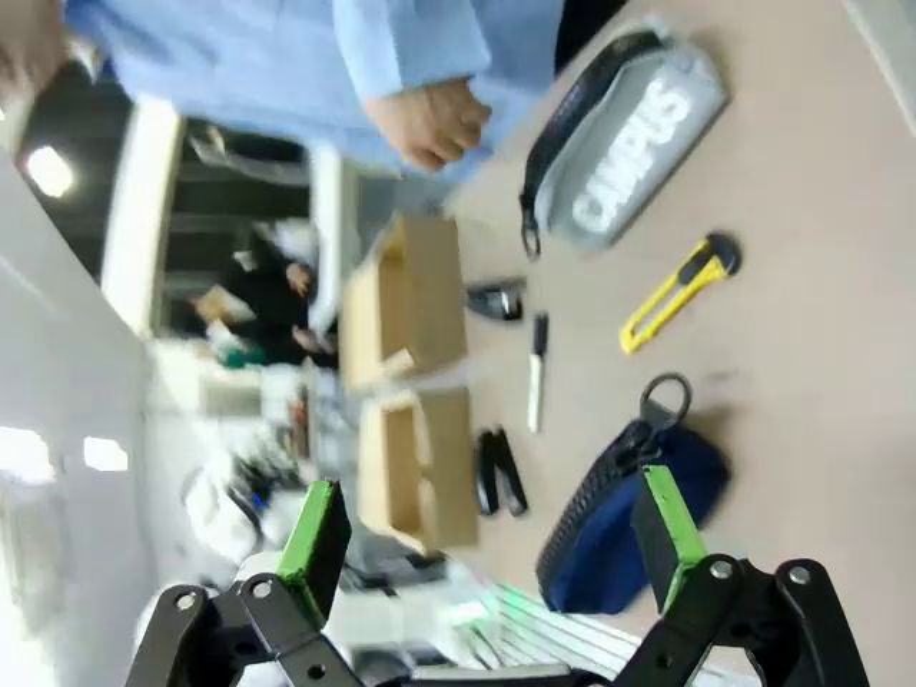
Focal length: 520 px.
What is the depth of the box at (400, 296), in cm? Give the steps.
Actual size ≈ 25.1 cm
Edge pixels: (396, 216), (404, 375)
Apparent size = √((404 - 396)² + (375 - 216)²) = 159 px
Distance = focal length · actual size / apparent size = 520 · 25.1 / 159 = 82.1 cm
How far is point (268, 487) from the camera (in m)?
1.101
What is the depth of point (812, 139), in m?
0.263
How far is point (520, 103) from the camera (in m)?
0.617
